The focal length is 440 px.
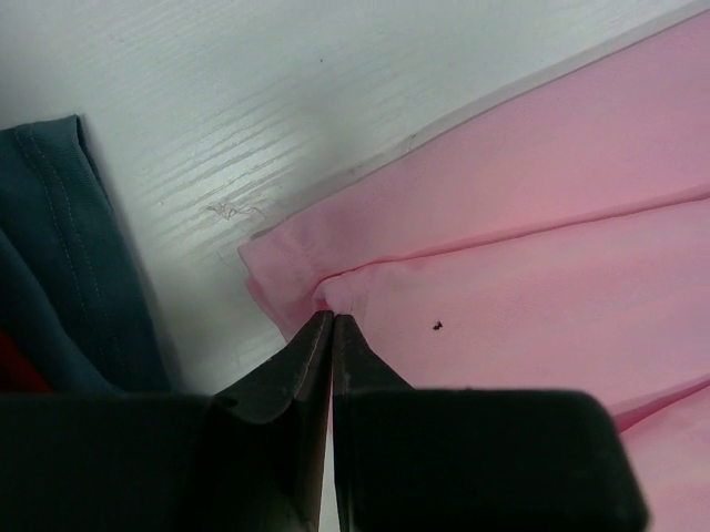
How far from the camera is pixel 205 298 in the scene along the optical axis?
0.560 ft

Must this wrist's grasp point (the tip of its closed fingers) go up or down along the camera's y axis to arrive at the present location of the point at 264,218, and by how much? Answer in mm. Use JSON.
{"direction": "up", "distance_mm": 37}

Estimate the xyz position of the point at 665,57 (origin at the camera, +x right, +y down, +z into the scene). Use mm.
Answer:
(112, -77, 152)

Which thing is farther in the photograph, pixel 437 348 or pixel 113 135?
pixel 437 348

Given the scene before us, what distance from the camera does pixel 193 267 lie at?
0.546ft

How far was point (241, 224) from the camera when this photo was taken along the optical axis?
163 millimetres

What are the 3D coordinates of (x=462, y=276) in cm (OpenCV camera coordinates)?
(4.3, 0.1, 16.9)

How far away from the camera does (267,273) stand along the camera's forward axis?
0.540ft

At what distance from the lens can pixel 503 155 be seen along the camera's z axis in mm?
161

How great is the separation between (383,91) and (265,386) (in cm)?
11.3

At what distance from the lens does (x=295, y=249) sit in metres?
0.16

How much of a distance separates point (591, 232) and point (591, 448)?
161mm

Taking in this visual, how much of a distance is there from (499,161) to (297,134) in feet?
0.25

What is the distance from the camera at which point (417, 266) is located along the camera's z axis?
0.547ft

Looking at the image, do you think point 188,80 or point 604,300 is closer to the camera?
point 188,80

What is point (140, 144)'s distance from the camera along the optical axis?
15.2cm

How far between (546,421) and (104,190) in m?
0.16

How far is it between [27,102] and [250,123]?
75mm

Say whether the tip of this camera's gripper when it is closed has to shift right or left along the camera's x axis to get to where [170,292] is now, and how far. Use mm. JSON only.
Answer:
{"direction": "left", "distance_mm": 65}

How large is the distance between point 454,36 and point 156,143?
11.0 cm

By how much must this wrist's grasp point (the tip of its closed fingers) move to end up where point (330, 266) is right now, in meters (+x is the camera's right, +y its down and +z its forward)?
(-0.002, -0.019, 0.015)

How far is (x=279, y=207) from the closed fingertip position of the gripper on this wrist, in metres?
0.05

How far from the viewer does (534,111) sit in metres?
0.16

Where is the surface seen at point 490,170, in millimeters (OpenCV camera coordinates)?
(52, -39, 162)

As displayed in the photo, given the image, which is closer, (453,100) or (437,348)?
(453,100)
